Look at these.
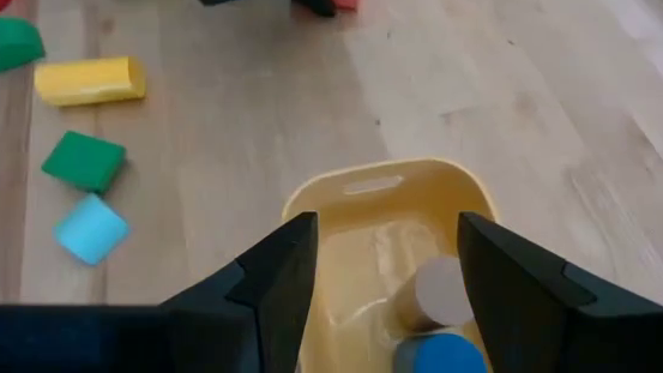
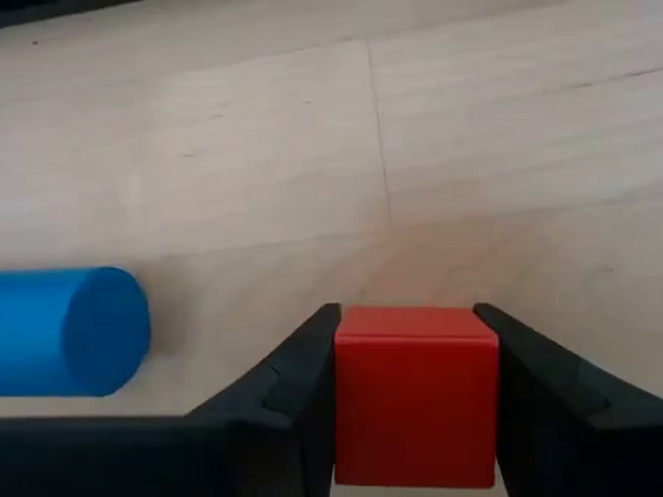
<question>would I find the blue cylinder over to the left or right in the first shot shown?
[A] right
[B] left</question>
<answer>[A]</answer>
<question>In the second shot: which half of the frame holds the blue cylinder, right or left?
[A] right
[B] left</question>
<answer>[B]</answer>
